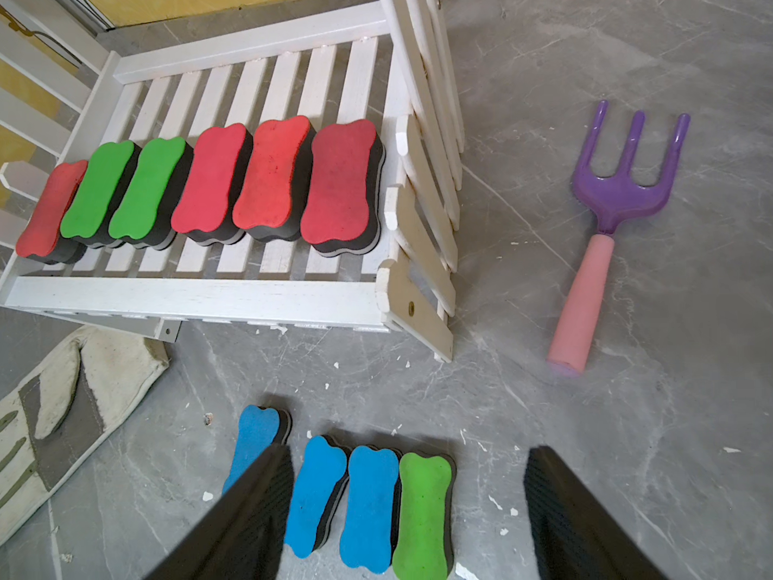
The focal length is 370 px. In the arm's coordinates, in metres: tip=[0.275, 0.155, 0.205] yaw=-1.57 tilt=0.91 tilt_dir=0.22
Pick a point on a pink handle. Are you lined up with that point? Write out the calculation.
Pink handle: at (572, 339)
Spot straight below the gripper: (476, 443)
Gap right in the picture ≈ 0.074 m
Gap up in the picture ≈ 0.064 m
Picture right, in the arm's axes = (cos(yaw), sin(yaw)) = (cos(-1.57), sin(-1.57)) = (0.001, -1.000)
Picture up, in the arm's axes = (-sin(yaw), cos(yaw)) = (1.000, 0.001)
Move = gap right * picture right + gap up * picture up = 0.074 * (0.001, -1.000) + 0.064 * (1.000, 0.001) = (0.064, -0.074) m
New position = tip + move = (0.275, 0.155) + (0.064, -0.074) = (0.339, 0.081) m
Distance to move = sqrt(0.064^2 + (-0.074)^2) = 0.098 m
Lined up (within 0.02 m)? 0.098 >= 0.02, so no
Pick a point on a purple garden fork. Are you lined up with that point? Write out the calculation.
Purple garden fork: at (620, 201)
Spot straight below the gripper: (476, 443)
Gap right in the picture ≈ 0.128 m
Gap up in the picture ≈ 0.167 m
Picture right, in the arm's axes = (cos(yaw), sin(yaw)) = (cos(-1.57), sin(-1.57)) = (0.001, -1.000)
Picture up, in the arm's axes = (-sin(yaw), cos(yaw)) = (1.000, 0.001)
Move = gap right * picture right + gap up * picture up = 0.128 * (0.001, -1.000) + 0.167 * (1.000, 0.001) = (0.167, -0.128) m
New position = tip + move = (0.275, 0.155) + (0.167, -0.128) = (0.442, 0.027) m
Distance to move = sqrt(0.167^2 + (-0.128)^2) = 0.210 m
Lined up (within 0.02 m)? 0.210 >= 0.02, so no
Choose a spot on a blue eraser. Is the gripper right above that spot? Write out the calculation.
Blue eraser: at (366, 551)
Spot straight below the gripper: (476, 443)
Gap right in the picture ≈ -0.077 m
Gap up in the picture ≈ -0.064 m
Picture right, in the arm's axes = (cos(yaw), sin(yaw)) = (cos(-1.57), sin(-1.57)) = (0.001, -1.000)
Picture up, in the arm's axes = (-sin(yaw), cos(yaw)) = (1.000, 0.001)
Move = gap right * picture right + gap up * picture up = -0.077 * (0.001, -1.000) + (-0.064) * (1.000, 0.001) = (-0.064, 0.077) m
New position = tip + move = (0.275, 0.155) + (-0.064, 0.077) = (0.211, 0.232) m
Distance to move = sqrt((-0.064)^2 + 0.077^2) = 0.100 m
Lined up (within 0.02 m)? 0.100 >= 0.02, so no
